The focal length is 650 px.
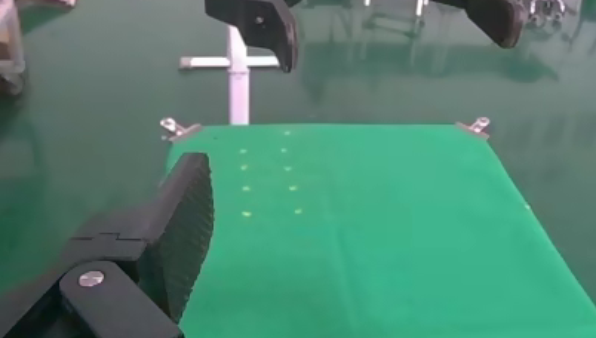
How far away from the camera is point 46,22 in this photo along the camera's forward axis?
9.792 ft

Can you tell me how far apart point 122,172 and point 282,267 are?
1210 mm

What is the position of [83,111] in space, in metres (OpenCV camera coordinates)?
(-0.725, -0.199, 2.318)

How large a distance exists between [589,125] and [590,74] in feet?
1.426

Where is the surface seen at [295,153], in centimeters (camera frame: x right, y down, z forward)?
(-0.1, -2.9, 116.4)

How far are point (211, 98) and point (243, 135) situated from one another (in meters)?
1.219

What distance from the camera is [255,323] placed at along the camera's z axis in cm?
84.8

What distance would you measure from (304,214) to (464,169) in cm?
30.9

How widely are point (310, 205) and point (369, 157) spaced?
0.175 metres

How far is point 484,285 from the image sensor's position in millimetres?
893

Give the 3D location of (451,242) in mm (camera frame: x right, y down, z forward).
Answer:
(234, 112, 970)

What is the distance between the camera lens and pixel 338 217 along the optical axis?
1019mm

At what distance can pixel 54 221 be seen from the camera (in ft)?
6.021

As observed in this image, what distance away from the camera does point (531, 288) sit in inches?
34.85

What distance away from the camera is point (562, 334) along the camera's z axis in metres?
0.818

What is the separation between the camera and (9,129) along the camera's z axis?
2.237 m

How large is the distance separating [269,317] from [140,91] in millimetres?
1751

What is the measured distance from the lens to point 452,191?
3.520 ft
